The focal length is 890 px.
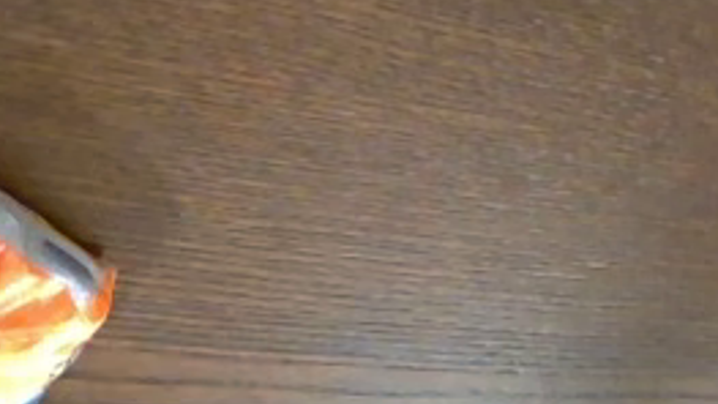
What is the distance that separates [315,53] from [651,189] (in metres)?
0.092

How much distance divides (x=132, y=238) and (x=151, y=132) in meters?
0.024

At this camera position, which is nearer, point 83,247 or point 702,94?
point 83,247

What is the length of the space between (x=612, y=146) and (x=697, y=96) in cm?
2.5

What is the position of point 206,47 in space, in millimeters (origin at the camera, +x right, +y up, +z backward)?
(-33, 33, -189)

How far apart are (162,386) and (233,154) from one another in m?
0.057

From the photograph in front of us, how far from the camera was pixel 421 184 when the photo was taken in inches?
8.19

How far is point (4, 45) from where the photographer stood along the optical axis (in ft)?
0.592

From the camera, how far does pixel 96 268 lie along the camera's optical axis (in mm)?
187

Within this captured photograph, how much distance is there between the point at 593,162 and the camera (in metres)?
0.216

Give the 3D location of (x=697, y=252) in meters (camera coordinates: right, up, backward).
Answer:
(0.088, -0.013, -0.229)

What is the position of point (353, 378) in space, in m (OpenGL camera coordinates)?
(-0.001, -0.043, -0.217)

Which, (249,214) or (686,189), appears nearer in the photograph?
(249,214)

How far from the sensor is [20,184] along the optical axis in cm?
18.8

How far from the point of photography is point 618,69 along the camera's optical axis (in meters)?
0.212

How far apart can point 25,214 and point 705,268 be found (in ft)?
0.548

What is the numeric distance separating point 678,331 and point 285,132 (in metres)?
0.118

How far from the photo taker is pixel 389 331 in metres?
0.216

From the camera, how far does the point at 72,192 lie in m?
0.191

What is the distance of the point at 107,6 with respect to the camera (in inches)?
7.20

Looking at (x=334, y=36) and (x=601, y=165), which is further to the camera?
(x=601, y=165)
